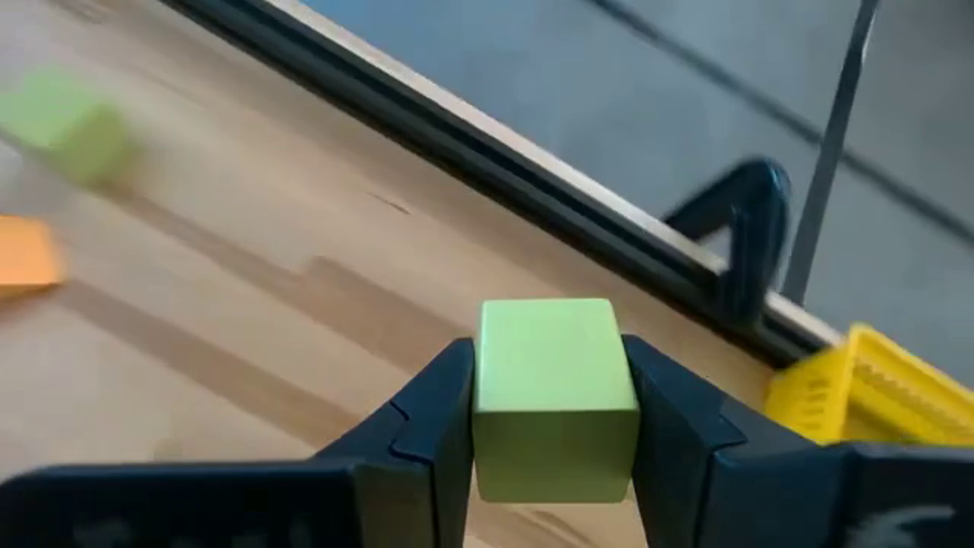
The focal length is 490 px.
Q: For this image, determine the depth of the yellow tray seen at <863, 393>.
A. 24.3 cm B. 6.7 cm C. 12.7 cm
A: A.
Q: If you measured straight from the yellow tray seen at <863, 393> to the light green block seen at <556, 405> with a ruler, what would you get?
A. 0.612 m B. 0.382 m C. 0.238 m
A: C.
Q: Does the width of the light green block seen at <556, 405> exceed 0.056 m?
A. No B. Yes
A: A.
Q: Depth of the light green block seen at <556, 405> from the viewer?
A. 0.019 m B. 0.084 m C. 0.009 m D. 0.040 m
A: B.
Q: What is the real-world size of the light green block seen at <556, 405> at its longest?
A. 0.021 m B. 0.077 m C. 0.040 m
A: C.
